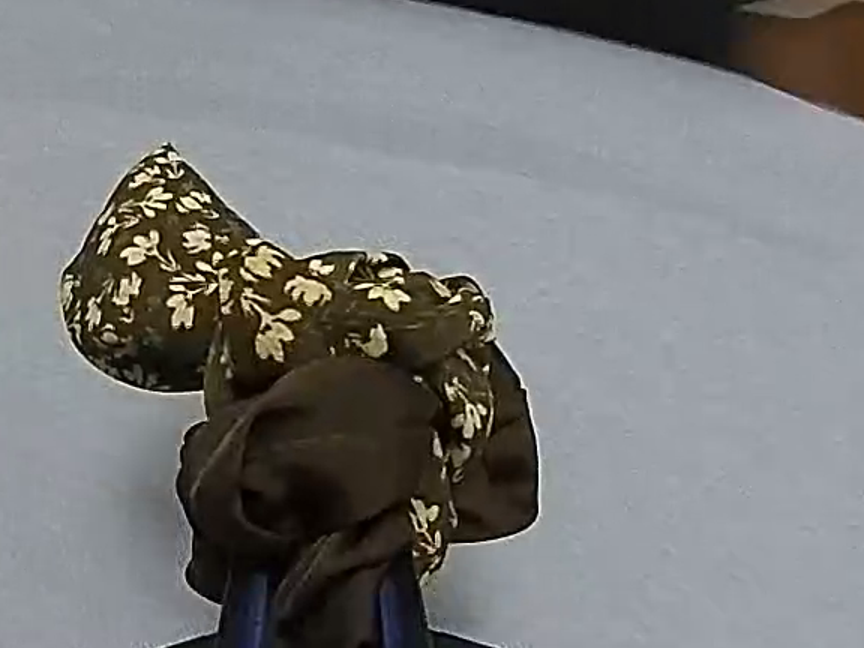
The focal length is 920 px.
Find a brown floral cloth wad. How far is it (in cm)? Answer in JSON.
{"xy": [365, 429], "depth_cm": 12.1}
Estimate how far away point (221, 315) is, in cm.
13.6
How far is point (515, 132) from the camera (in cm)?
27.7
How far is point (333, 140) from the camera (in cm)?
27.4
